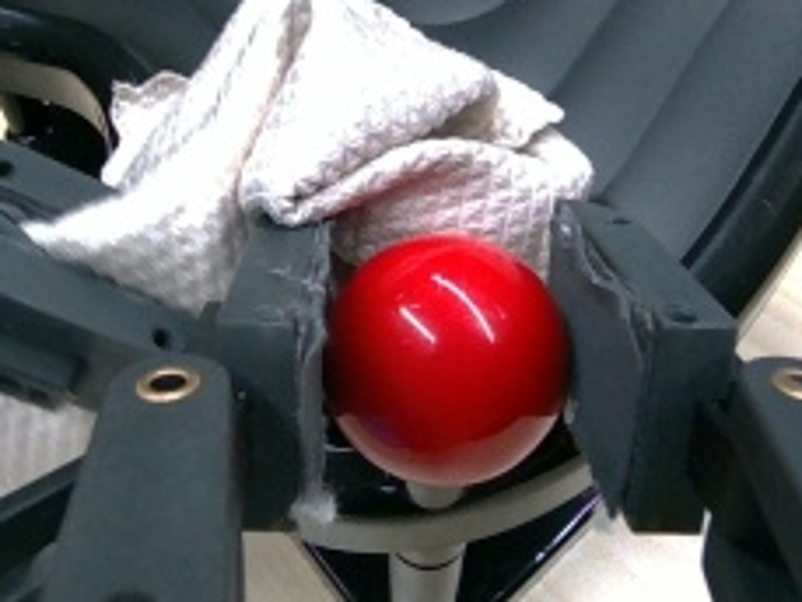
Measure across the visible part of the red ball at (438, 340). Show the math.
True span ~ 2.8 cm
Endpoints: (403, 243), (488, 477)
Apparent span = sqrt((488 - 403)**2 + (477 - 243)**2) = 249 px
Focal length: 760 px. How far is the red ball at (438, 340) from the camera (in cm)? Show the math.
Distance from the camera = focal length * true span / apparent span = 760 * 2.8 / 249 = 8.5 cm
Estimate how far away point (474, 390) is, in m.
0.083
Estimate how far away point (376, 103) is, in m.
0.110
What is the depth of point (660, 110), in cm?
13.4
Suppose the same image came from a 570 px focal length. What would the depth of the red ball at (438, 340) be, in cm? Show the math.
Distance from the camera = focal length * true span / apparent span = 570 * 2.8 / 249 = 6.4 cm
